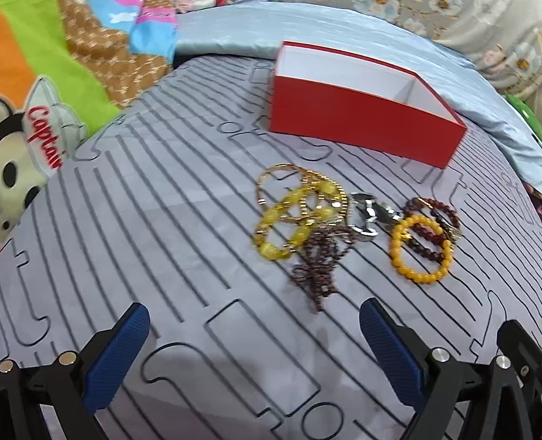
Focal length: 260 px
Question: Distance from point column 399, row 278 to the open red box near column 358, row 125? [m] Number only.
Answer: 0.160

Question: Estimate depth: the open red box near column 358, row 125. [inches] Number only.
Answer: 9.9

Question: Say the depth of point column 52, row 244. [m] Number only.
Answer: 0.155

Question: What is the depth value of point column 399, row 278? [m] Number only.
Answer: 0.179

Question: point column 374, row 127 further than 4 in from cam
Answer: yes

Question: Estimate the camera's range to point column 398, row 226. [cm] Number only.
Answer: 19.8

